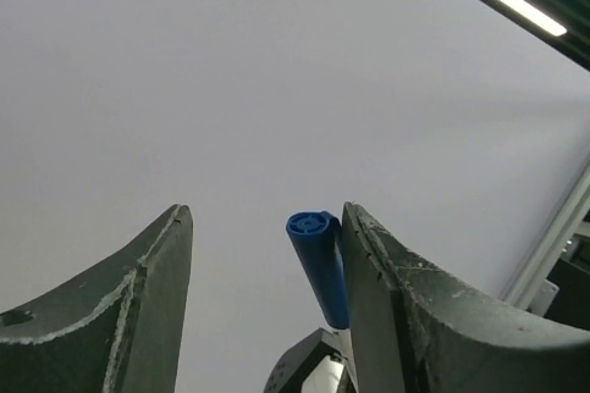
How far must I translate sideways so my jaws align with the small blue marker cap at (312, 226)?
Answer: 13 millimetres to the right
